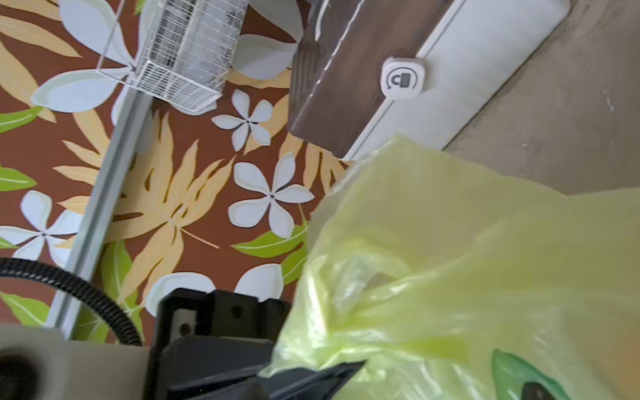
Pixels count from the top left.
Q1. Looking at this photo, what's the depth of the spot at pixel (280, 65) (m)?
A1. 0.692 metres

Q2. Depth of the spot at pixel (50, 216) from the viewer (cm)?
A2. 57.8 centimetres

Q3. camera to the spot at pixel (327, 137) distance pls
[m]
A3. 0.498 metres

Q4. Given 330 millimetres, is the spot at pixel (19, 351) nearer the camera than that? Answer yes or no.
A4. yes

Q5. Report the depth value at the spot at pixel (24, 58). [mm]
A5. 571 millimetres

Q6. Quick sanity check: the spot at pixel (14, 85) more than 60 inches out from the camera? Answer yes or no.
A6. no

